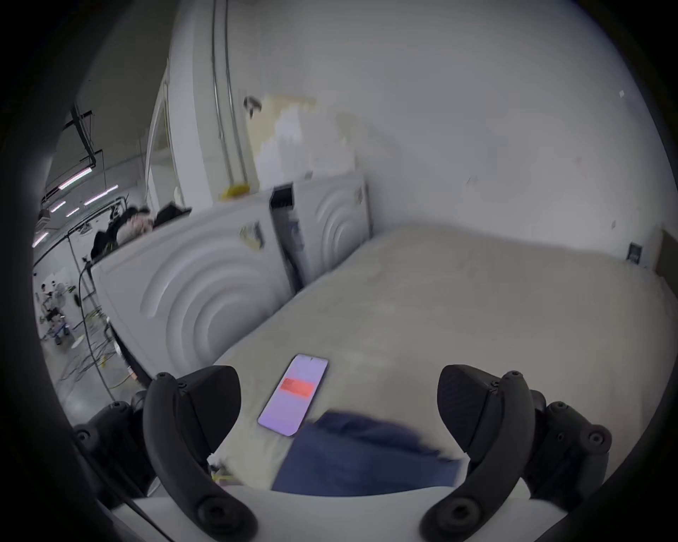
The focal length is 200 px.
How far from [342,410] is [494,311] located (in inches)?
16.29

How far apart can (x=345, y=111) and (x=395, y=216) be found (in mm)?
742

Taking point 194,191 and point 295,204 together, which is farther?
point 194,191

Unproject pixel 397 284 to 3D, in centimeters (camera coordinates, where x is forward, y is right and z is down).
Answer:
(56.5, 16.8, 3.7)

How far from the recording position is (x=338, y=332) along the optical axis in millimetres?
443

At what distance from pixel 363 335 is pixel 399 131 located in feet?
3.46

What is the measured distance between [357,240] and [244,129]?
1.25 m

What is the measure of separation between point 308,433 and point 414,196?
1.15 meters

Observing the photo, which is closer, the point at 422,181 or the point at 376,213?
the point at 422,181

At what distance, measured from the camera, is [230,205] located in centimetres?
45.2

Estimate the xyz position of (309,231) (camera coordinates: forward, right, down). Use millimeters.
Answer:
(722, -110, -149)

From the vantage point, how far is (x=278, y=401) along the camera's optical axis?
300mm

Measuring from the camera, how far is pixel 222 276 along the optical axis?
0.47 metres

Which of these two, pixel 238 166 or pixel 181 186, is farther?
pixel 181 186

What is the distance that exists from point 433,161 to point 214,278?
109.9 cm

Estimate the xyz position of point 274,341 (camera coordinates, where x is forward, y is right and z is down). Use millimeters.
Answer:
(442, -155, 165)

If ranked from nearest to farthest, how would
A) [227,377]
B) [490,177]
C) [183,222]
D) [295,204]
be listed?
[227,377] → [183,222] → [295,204] → [490,177]

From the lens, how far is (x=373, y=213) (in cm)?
123.9

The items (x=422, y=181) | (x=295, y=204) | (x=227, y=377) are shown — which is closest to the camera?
(x=227, y=377)

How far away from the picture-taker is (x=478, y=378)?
0.198 ft

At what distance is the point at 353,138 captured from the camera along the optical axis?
3.455 ft

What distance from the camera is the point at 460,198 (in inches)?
34.84

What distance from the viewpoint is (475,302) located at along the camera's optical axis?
16.94 inches
